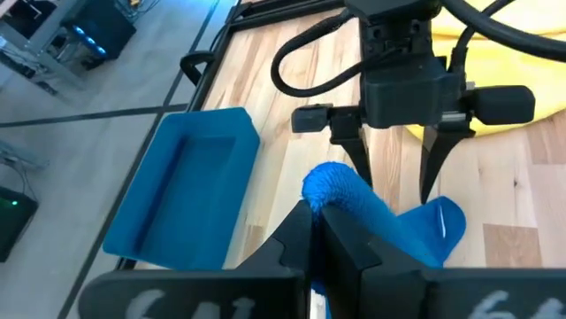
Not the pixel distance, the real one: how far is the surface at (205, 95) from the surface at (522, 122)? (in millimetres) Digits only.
560
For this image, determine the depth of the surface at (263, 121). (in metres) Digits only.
0.524
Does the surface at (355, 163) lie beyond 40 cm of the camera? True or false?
False.
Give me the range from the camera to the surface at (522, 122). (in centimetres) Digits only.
21.2
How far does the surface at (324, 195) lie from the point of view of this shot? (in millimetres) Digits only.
102
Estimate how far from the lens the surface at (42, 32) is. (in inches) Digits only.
114.5
